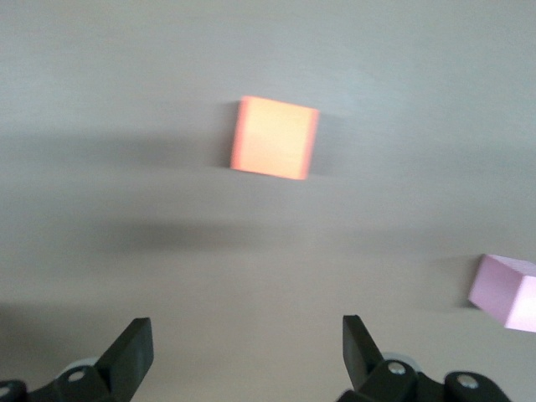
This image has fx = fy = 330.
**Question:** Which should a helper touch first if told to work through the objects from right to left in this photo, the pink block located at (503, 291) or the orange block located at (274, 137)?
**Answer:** The pink block

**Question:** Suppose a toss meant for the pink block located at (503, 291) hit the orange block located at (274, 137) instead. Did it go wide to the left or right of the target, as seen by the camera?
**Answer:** Left

